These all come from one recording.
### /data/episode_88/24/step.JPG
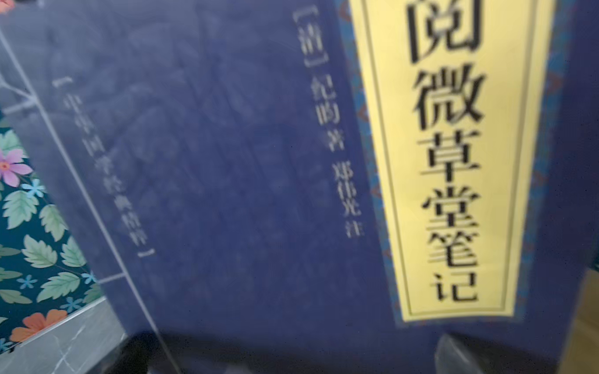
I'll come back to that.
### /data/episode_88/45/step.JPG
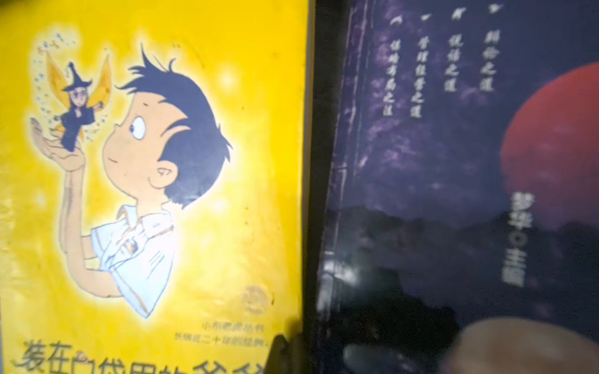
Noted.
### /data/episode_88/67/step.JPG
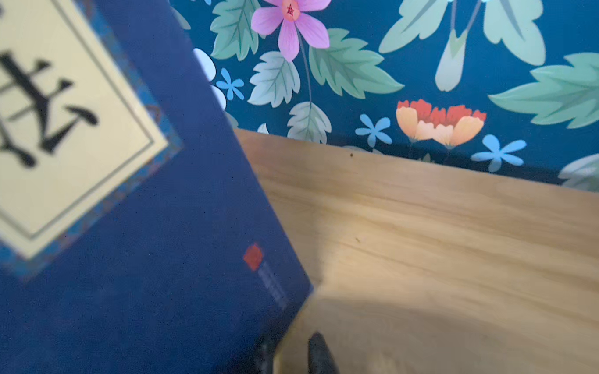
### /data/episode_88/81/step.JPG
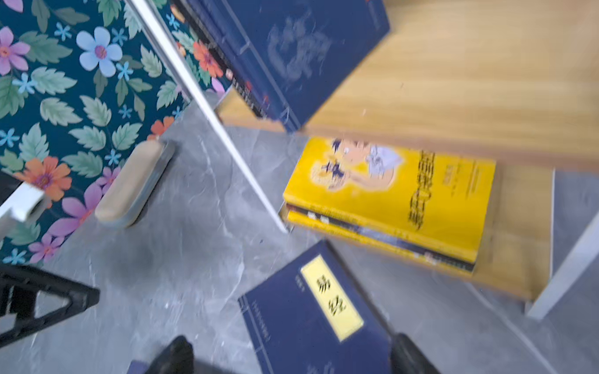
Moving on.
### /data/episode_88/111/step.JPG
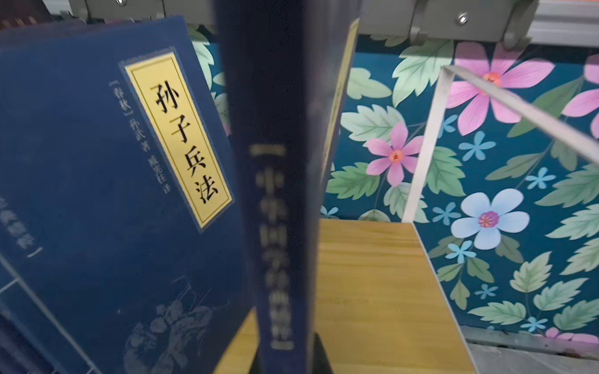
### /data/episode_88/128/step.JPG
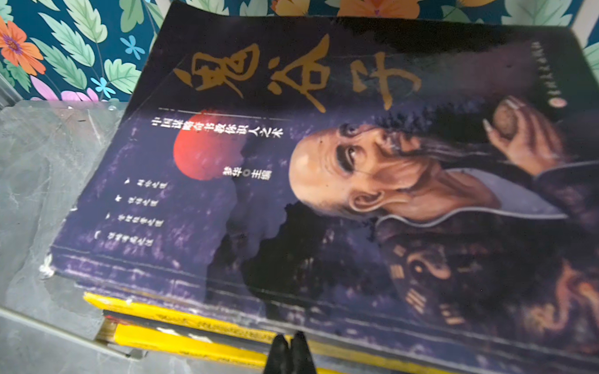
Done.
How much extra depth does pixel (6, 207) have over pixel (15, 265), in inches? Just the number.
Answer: 1.9
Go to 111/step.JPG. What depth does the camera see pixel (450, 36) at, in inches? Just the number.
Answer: 9.9
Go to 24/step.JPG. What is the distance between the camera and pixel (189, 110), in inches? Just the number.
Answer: 2.5
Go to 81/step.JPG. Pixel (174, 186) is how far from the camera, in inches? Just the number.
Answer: 21.9
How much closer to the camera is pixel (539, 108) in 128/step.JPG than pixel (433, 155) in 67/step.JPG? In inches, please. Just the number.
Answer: 5.3
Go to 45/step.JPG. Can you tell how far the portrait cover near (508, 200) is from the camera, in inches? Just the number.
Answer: 3.0
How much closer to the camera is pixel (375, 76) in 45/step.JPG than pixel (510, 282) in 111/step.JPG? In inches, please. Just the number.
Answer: 13.6
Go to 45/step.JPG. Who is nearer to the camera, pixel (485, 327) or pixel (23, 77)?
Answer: pixel (485, 327)
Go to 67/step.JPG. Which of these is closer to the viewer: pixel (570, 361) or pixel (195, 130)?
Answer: pixel (195, 130)
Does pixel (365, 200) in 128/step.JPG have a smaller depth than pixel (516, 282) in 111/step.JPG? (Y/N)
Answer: Y.
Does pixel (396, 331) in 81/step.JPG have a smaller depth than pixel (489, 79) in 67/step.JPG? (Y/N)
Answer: N.
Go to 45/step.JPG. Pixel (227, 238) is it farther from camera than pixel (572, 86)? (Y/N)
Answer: Y.
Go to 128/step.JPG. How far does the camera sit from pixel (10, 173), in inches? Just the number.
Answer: 13.2
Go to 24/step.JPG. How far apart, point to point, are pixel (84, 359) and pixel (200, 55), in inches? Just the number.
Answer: 22.8
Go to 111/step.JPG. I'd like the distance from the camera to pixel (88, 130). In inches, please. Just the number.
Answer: 4.7
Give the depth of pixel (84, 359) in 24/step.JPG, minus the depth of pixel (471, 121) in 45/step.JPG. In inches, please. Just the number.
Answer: 14.8
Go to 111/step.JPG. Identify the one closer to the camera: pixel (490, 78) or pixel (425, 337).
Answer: pixel (425, 337)
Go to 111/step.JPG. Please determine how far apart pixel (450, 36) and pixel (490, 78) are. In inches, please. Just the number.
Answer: 3.4
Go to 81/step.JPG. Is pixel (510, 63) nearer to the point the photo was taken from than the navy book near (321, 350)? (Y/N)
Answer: Y.
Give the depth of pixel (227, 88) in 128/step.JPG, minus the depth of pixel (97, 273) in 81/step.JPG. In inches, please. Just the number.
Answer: -13.0
